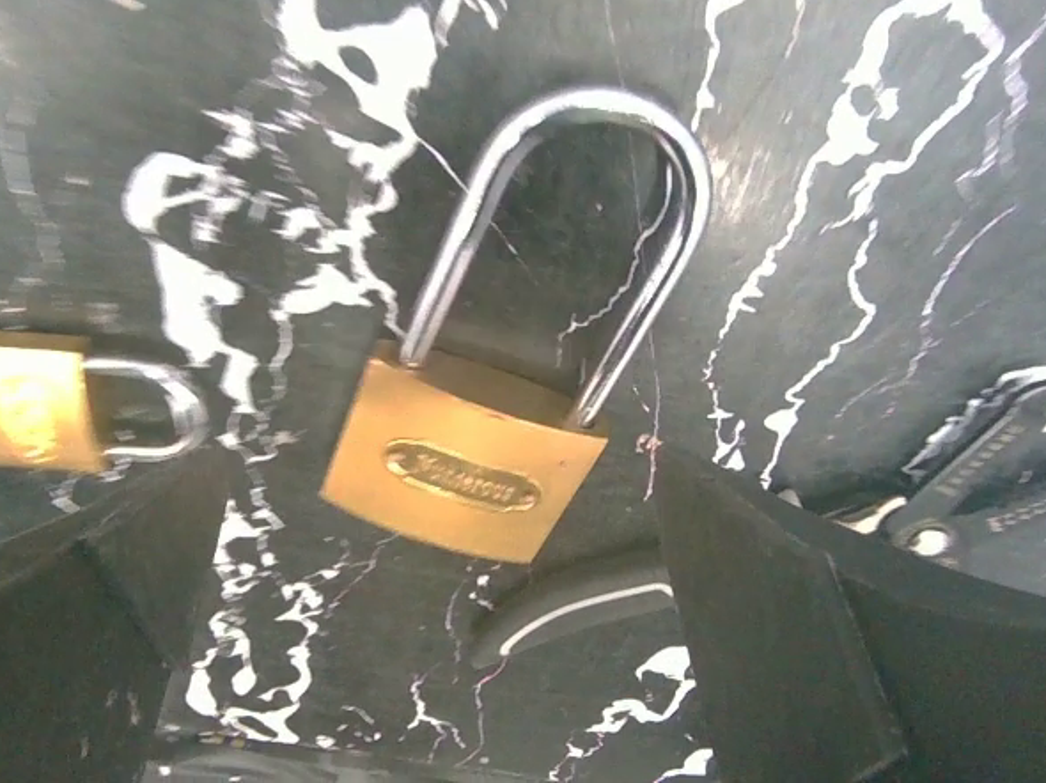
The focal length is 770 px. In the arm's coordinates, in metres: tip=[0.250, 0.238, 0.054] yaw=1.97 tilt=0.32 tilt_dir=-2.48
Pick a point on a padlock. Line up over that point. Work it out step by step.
Padlock: pixel (467, 450)
Spot straight below the gripper: (448, 401)
Error right in the picture ≈ 0.004 m
Error up in the picture ≈ -0.014 m
Picture right, in the arm's axes = (cos(yaw), sin(yaw)) = (cos(1.97), sin(1.97)) = (-0.389, 0.921)
Picture up, in the arm's axes = (-sin(yaw), cos(yaw)) = (-0.921, -0.389)
Move = error right × picture right + error up × picture up = 0.004 × (-0.389, 0.921) + (-0.014) × (-0.921, -0.389) = (0.011, 0.009) m
Target = tip + move = (0.250, 0.238) + (0.011, 0.009) = (0.261, 0.247) m
Distance to move = √(0.011² + 0.009²) = 0.014 m
Lined up already (within 0.02 m)? 0.014 < 0.02, so yes
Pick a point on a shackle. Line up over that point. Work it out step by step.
Shackle: pixel (587, 105)
Spot straight below the gripper: (448, 401)
Error right in the picture ≈ 0.025 m
Error up in the picture ≈ 0.061 m
Picture right, in the arm's axes = (cos(yaw), sin(yaw)) = (cos(1.97), sin(1.97)) = (-0.389, 0.921)
Picture up, in the arm's axes = (-sin(yaw), cos(yaw)) = (-0.921, -0.389)
Move = error right × picture right + error up × picture up = 0.025 × (-0.389, 0.921) + 0.061 × (-0.921, -0.389) = (-0.066, -0.001) m
Target = tip + move = (0.250, 0.238) + (-0.066, -0.001) = (0.184, 0.237) m
Distance to move = √((-0.066)² + (-0.001)²) = 0.066 m
Lined up already (within 0.02 m)? 0.066 ≥ 0.02, so no
